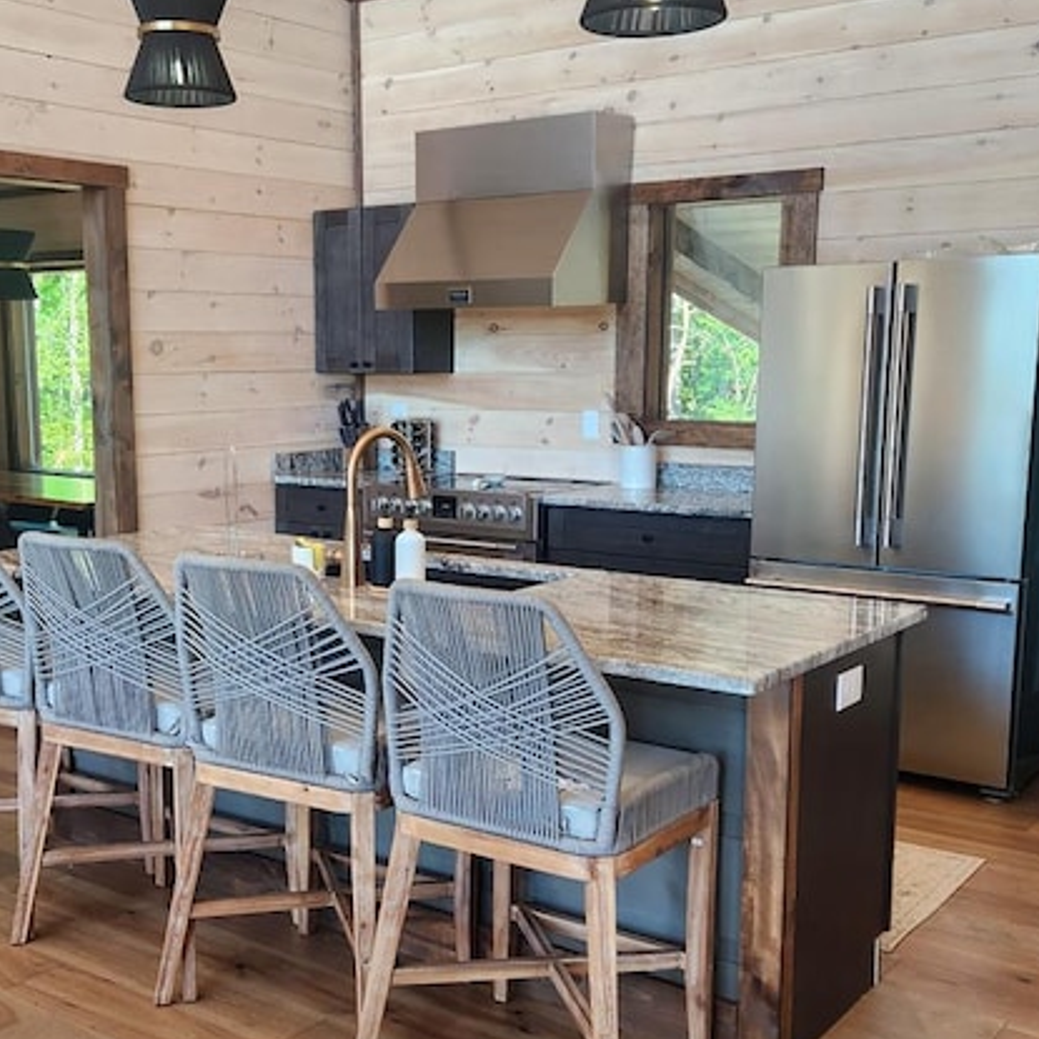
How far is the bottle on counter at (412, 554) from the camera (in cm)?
325.4
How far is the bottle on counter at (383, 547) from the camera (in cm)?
335.9
